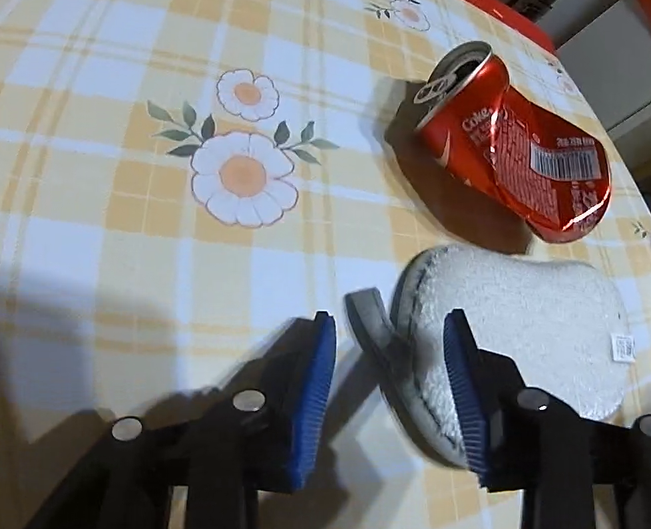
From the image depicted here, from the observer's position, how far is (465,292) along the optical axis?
14.7cm

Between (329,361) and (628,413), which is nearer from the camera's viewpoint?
(329,361)

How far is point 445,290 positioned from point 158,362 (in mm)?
101

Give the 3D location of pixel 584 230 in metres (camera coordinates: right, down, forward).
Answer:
(0.119, -0.014, 0.162)

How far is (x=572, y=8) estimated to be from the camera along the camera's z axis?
1223 mm

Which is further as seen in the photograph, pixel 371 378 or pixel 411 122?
pixel 411 122

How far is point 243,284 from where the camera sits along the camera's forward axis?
12.8 centimetres

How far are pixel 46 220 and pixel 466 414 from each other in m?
0.13

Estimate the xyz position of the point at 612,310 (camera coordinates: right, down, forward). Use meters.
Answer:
(0.152, 0.029, 0.182)

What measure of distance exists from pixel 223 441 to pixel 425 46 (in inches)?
9.39

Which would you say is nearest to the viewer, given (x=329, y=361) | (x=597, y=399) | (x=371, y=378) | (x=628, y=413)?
(x=329, y=361)

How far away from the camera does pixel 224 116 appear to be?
0.14 metres

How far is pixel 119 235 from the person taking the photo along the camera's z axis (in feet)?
0.38

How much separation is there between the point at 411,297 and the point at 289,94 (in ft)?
0.32

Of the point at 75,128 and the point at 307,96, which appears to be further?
the point at 307,96

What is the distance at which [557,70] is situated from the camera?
1.025 feet

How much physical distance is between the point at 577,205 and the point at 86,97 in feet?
0.69

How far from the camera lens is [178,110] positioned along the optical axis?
0.14 meters

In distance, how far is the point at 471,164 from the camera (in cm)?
15.0

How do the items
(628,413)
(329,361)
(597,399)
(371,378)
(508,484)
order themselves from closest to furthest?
(508,484)
(329,361)
(371,378)
(597,399)
(628,413)

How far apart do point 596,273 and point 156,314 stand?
0.21 meters

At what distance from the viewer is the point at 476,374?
87mm

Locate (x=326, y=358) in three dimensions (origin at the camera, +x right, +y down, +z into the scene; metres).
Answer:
(0.000, 0.025, 0.106)
